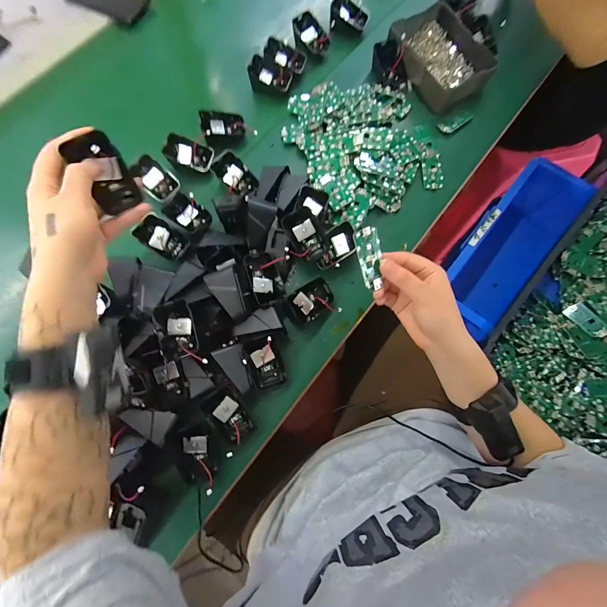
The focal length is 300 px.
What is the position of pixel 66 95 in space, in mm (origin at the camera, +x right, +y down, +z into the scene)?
(-421, -369, 542)

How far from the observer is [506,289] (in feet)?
2.182

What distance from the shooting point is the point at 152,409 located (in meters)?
0.359

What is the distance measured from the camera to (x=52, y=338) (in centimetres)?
23.9

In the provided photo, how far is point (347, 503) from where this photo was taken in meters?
0.358

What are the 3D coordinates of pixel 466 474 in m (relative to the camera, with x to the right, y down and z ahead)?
(0.160, 0.168, 0.294)

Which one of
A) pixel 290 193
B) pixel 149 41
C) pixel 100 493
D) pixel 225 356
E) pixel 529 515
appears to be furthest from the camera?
pixel 149 41

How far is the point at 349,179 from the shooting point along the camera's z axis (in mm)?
453

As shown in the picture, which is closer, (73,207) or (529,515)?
(529,515)

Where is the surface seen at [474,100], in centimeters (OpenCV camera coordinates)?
(29.1, -34.5, 51.4)

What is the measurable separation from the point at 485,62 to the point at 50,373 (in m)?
0.733

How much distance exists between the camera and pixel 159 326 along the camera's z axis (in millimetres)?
362

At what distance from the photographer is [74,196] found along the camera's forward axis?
10.27 inches

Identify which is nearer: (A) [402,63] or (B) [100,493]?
(B) [100,493]

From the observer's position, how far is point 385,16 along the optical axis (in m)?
0.594

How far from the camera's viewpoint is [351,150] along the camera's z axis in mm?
459

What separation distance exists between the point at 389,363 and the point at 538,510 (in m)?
0.315

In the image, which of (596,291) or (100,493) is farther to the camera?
(596,291)

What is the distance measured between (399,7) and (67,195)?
0.718m

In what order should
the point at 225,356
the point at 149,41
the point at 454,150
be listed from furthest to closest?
the point at 149,41 > the point at 454,150 > the point at 225,356

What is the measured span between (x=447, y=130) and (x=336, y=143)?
7.54 inches

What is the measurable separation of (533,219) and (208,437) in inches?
32.25

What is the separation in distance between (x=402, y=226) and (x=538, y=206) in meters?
0.396
